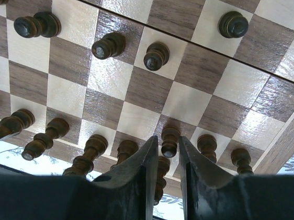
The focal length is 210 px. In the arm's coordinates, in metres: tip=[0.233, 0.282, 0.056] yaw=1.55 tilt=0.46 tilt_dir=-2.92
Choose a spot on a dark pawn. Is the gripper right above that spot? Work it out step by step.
Dark pawn: pixel (168, 147)
Where the gripper would land: (167, 141)
Error right in the image ≈ 0.001 m
Error up in the image ≈ -0.003 m
Image right, in the arm's axes = (cos(yaw), sin(yaw)) = (cos(1.55), sin(1.55)) = (0.021, 1.000)
Image up, in the arm's axes = (-sin(yaw), cos(yaw)) = (-1.000, 0.021)
Move = error right * image right + error up * image up = 0.001 * (0.021, 1.000) + (-0.003) * (-1.000, 0.021) = (0.003, 0.001) m
Target = tip + move = (0.233, 0.282) + (0.003, 0.001) = (0.236, 0.283) m
Length of the move = sqrt(0.003^2 + 0.001^2) = 0.003 m
Lined up (within 0.02 m)? 0.003 < 0.02, so yes
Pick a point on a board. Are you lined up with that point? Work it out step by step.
Board: pixel (178, 100)
Where the gripper would land: (167, 141)
Error right in the image ≈ 0.006 m
Error up in the image ≈ 0.026 m
Image right, in the arm's axes = (cos(yaw), sin(yaw)) = (cos(1.55), sin(1.55)) = (0.021, 1.000)
Image up, in the arm's axes = (-sin(yaw), cos(yaw)) = (-1.000, 0.021)
Move = error right * image right + error up * image up = 0.006 * (0.021, 1.000) + 0.026 * (-1.000, 0.021) = (-0.026, 0.007) m
Target = tip + move = (0.233, 0.282) + (-0.026, 0.007) = (0.207, 0.289) m
Length of the move = sqrt((-0.026)^2 + 0.007^2) = 0.027 m
Lined up (within 0.02 m)? 0.027 >= 0.02, so no
